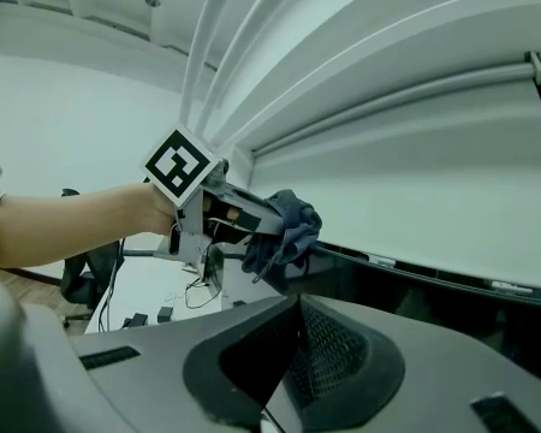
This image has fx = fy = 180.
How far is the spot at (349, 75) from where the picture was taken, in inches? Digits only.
20.6

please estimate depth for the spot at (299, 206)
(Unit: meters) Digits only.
0.249

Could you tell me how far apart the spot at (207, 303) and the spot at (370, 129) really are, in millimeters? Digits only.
1118

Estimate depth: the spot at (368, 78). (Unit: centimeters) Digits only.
50.6

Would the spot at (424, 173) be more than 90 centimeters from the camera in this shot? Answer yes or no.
no

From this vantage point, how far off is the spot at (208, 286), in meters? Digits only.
1.082

